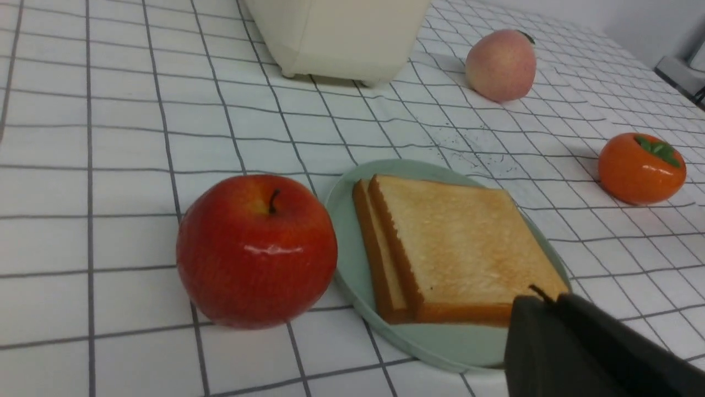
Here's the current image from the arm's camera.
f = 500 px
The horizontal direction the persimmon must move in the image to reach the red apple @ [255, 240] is left.
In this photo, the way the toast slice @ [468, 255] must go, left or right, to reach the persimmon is right.
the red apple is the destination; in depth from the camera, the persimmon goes closer
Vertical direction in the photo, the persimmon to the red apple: down.
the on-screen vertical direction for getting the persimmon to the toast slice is down
